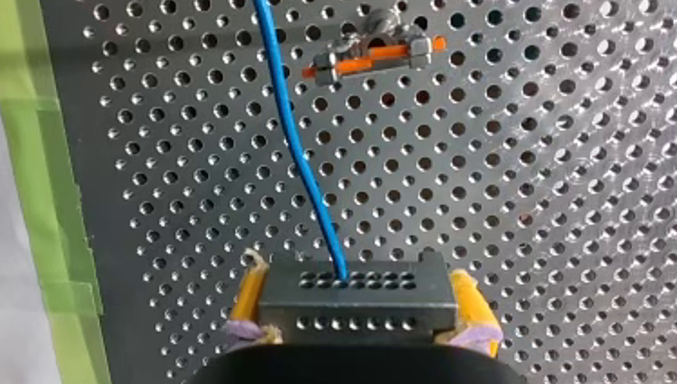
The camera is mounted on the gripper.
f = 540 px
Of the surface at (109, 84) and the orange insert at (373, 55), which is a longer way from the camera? the surface at (109, 84)
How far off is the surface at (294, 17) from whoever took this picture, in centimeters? 31.2 cm
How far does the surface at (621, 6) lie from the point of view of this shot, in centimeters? 29.0 cm
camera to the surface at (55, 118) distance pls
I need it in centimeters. 34.5 cm
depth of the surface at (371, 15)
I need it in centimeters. 30.5 cm
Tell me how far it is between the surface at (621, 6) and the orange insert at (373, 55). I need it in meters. 0.205 m
